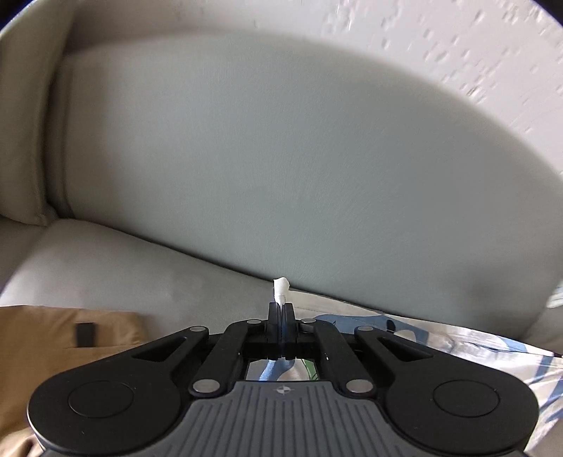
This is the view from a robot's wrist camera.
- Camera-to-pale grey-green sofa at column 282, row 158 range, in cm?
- 28.3 cm.
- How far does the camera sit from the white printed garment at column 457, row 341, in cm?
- 27.4 cm.
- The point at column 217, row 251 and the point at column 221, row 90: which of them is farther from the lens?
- The point at column 217, row 251.
